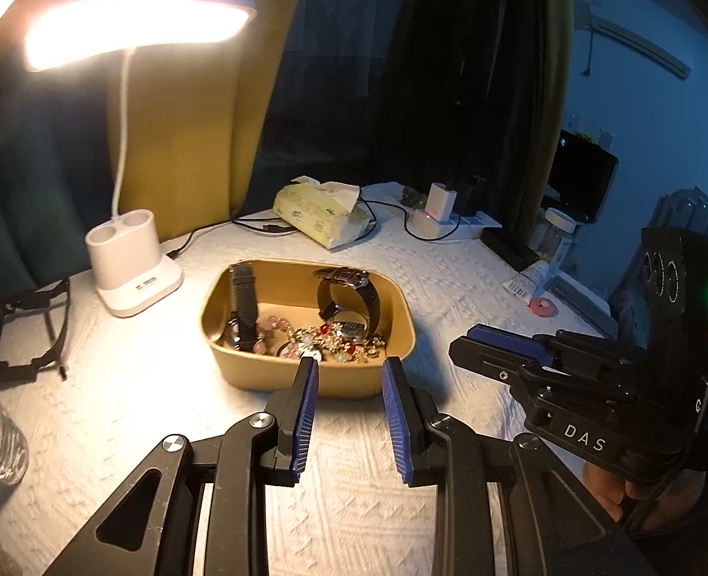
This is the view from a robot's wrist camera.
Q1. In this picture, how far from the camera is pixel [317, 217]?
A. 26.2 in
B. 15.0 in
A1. B

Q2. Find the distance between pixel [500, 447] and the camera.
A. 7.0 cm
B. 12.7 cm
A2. A

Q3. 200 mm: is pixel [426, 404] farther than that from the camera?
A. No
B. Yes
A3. A

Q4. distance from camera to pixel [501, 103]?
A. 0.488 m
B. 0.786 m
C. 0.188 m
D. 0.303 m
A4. B

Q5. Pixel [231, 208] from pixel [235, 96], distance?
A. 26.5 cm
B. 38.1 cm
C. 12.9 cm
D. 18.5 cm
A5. D

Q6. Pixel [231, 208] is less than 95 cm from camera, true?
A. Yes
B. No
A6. A

